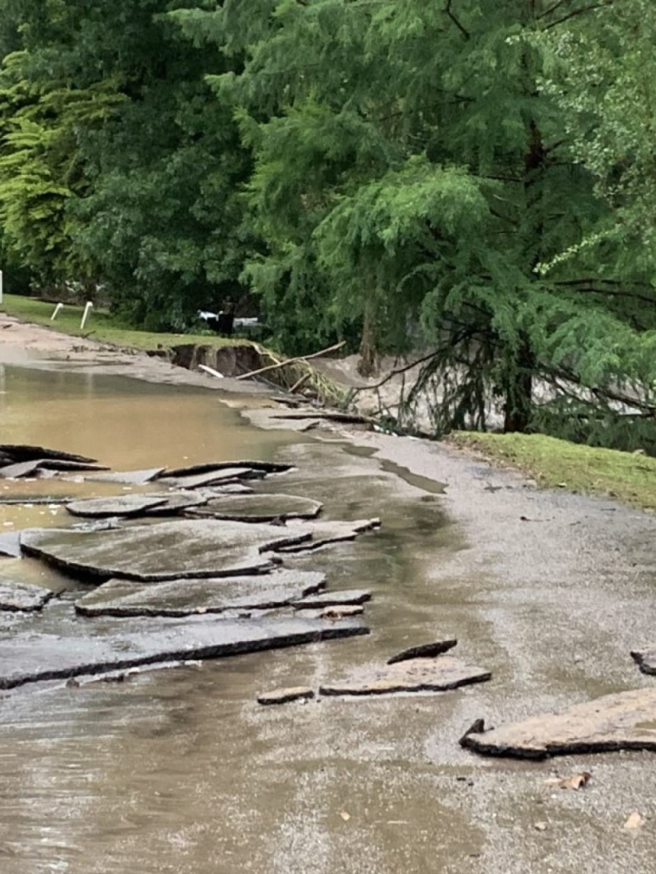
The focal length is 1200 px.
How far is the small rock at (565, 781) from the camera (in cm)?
421.9
